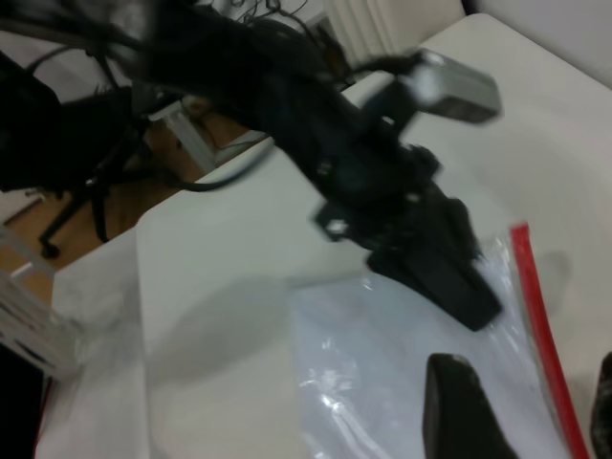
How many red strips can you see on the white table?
There is one red strip on the table.
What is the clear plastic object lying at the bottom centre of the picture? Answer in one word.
Bag
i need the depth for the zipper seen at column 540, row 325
17.7 inches.
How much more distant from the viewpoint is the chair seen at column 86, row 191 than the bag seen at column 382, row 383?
67.1 inches.
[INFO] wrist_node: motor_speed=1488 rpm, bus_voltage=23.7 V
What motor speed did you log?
The logged motor speed is 1488 rpm.
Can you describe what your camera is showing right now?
A black robot arm reaches over a clear plastic bag with a red edge on a white table, with part of a dark chair on a brown floor in the background.
